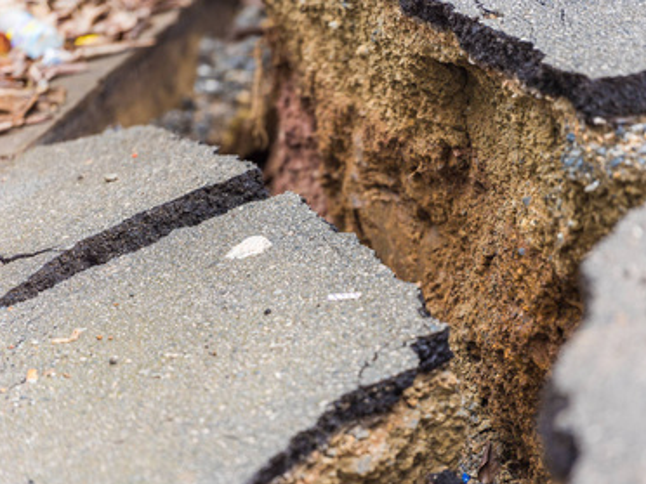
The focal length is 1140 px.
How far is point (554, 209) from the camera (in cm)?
121.5
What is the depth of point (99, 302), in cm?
122.0
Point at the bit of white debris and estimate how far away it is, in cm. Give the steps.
Position in the image: (250, 247)
Edges: (226, 255), (270, 242)
Span in the image = sqrt((270 - 226)^2 + (255 - 242)^2) = 46 px
Real span: about 5.0 cm
Depth = focal length * real span / span in the image = 1140 * 5.0 / 46 = 123.9 cm
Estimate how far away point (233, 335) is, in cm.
112.8
